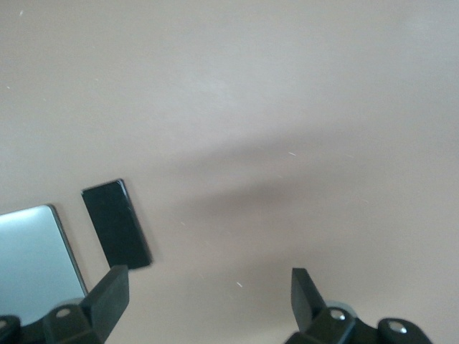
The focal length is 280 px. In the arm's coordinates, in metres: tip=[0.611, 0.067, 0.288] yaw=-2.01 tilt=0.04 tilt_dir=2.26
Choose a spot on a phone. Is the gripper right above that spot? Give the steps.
Phone: pixel (109, 206)
Spot straight below the gripper: (226, 181)
Gap right in the image ≈ -0.196 m
Gap up in the image ≈ -0.039 m
Image right, in the arm's axes = (cos(yaw), sin(yaw)) = (cos(-2.01), sin(-2.01)) = (-0.425, -0.905)
Image up, in the arm's axes = (-sin(yaw), cos(yaw)) = (0.905, -0.425)
Move = gap right · image right + gap up · image up = -0.196 · (-0.425, -0.905) + (-0.039) · (0.905, -0.425) = (0.048, 0.194) m
New position = tip + move = (0.611, 0.067) + (0.048, 0.194) = (0.659, 0.261) m
Length of the move = √(0.048² + 0.194²) = 0.200 m
Lined up (within 0.02 m)? 0.200 ≥ 0.02, so no
